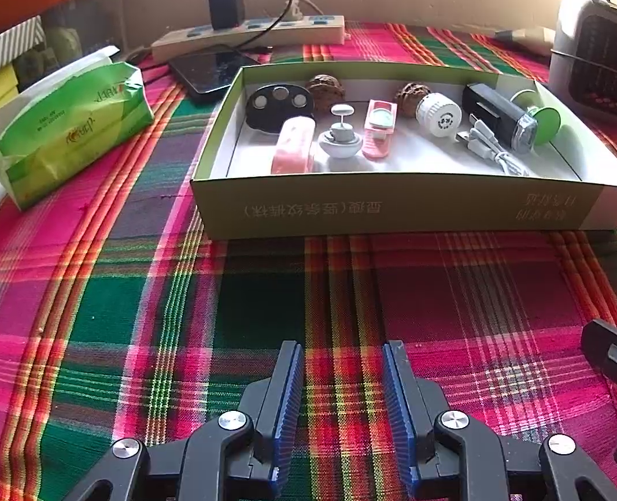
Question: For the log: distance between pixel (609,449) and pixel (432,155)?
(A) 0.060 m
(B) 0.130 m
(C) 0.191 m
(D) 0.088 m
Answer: C

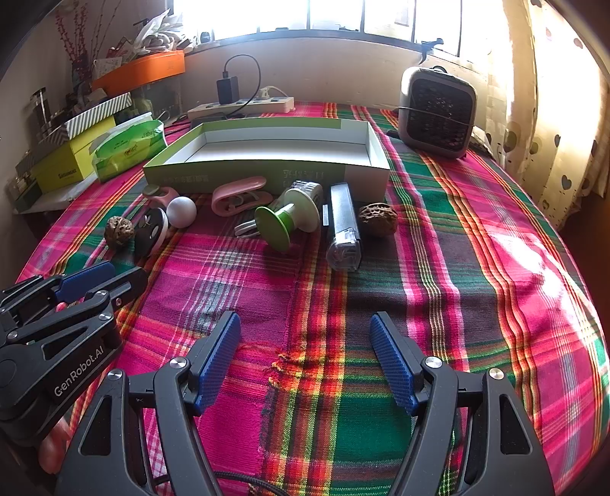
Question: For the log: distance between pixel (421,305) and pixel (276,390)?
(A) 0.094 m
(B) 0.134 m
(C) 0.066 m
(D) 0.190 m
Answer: A

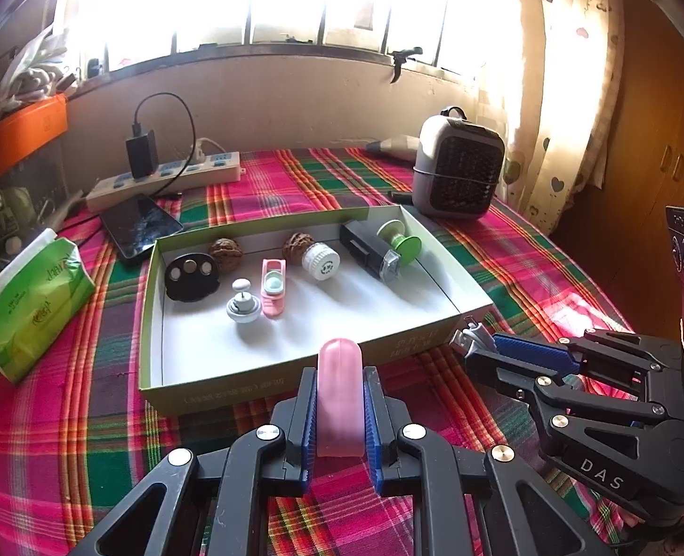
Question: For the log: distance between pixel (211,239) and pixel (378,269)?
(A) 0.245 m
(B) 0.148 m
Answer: B

